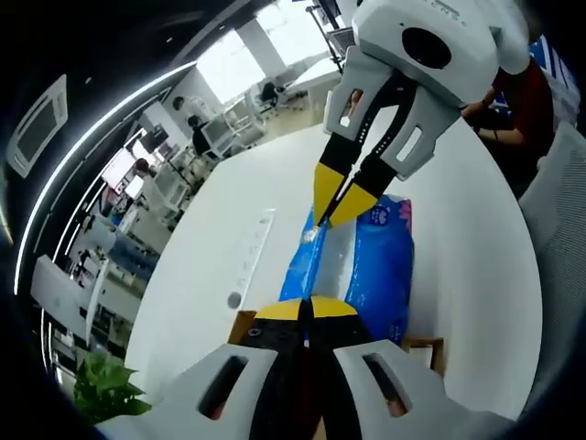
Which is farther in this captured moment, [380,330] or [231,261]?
[231,261]

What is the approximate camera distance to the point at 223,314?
0.362 metres

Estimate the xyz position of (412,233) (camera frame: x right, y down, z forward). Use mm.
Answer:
(192, 36, 296)

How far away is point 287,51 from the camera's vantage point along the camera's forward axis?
343.3 cm

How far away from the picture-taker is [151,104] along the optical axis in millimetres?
3951

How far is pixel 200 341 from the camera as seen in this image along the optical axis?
33.4 cm

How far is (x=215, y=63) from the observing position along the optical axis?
147.19 inches

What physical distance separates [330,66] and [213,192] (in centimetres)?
225.7

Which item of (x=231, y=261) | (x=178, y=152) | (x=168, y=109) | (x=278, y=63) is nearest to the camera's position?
(x=231, y=261)

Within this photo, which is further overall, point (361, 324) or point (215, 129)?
point (215, 129)

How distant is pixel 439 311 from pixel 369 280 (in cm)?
19.9

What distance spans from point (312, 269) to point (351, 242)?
0.115ft

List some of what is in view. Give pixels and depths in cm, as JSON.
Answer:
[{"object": "white power strip", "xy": [251, 261], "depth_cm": 42.8}, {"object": "blue soft tissue pack", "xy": [380, 270], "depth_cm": 11.6}, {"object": "table", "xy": [275, 174], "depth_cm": 63.0}]

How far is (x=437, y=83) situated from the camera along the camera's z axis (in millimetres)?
65

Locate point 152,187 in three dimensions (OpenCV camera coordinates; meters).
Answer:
(-1.872, -0.312, 1.896)

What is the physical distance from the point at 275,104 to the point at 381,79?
449.0 centimetres

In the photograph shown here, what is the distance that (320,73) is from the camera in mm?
1750

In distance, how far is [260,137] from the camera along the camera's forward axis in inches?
81.42
